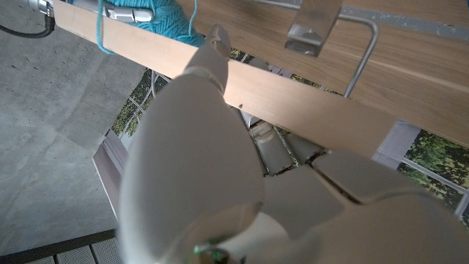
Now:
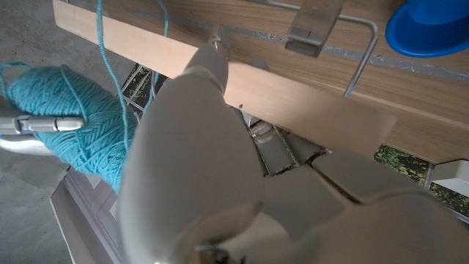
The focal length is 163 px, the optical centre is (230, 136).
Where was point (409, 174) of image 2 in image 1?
[456, 167]
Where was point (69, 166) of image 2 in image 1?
[107, 131]
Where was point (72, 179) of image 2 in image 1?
[110, 143]
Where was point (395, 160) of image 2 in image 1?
[441, 151]
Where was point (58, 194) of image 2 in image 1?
[99, 155]
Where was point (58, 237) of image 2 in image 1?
[99, 191]
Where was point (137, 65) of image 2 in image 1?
hidden
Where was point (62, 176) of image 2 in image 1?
[101, 140]
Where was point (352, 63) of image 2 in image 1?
[410, 35]
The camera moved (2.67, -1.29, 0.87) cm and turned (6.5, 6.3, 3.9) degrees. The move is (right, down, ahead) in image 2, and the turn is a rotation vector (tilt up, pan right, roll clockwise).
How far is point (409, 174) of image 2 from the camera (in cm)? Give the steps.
In image 1: (456, 167)
Lens distortion: small
With the camera's turn undone = (456, 167) rotated by (-6.5, -6.3, -3.9) degrees = (416, 168)
Shift in x = 416 − 409 = 7 px, too small to triangulate
Estimated depth ≈ 44.0 cm
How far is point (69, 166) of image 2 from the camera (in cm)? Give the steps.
In image 1: (107, 131)
Lens distortion: small
With the camera's turn undone = (107, 131) rotated by (-6.5, -6.3, -3.9) degrees = (76, 160)
Shift in x = 76 − 69 = 7 px, too small to triangulate
Estimated depth ≈ 86.7 cm
